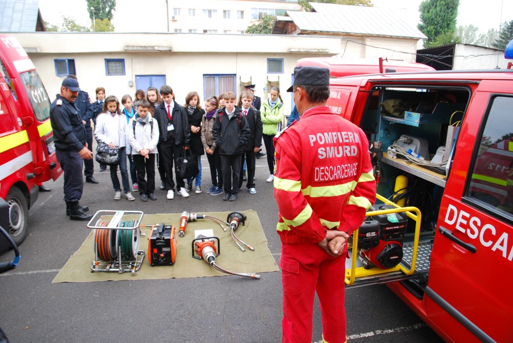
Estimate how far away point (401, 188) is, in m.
4.13
